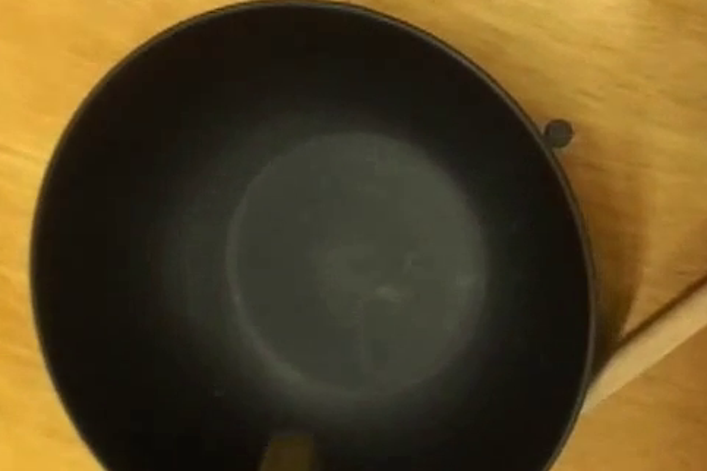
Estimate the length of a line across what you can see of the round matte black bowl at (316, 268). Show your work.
True size ≈ 17.1 cm
Edges: (40, 201), (588, 364)
Apparent size = √((588 - 40)² + (364 - 201)²) = 572 px
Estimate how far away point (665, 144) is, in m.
0.34
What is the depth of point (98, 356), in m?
0.35
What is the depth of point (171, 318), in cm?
37.2
